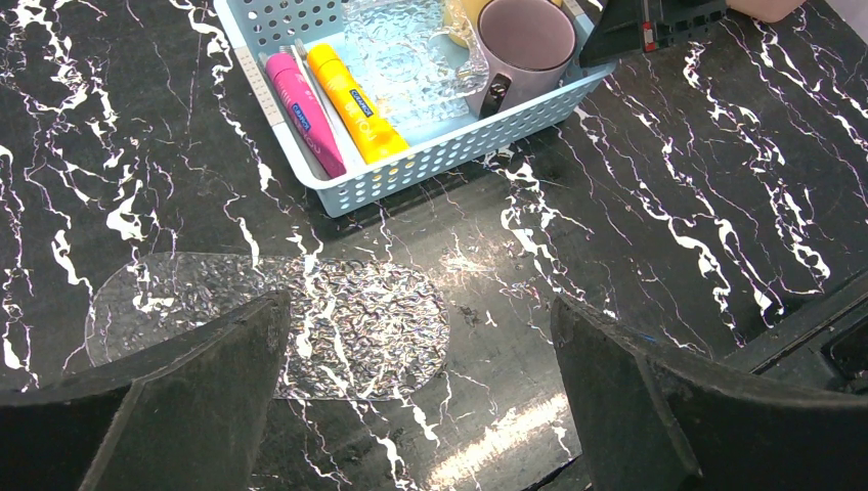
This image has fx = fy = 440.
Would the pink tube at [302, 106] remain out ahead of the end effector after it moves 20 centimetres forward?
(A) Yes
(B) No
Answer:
A
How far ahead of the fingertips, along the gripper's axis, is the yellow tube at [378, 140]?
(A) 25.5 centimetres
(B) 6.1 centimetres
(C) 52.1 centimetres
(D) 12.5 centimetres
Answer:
A
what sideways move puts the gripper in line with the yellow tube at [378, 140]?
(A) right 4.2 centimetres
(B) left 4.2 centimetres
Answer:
B
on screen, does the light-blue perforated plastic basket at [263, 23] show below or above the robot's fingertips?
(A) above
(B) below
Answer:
A
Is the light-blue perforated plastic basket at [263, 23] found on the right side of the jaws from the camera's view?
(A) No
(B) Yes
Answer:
A
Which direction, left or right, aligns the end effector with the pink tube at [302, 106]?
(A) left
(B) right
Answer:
A
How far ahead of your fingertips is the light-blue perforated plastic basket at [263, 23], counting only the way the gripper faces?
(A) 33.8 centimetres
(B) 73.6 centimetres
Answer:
A
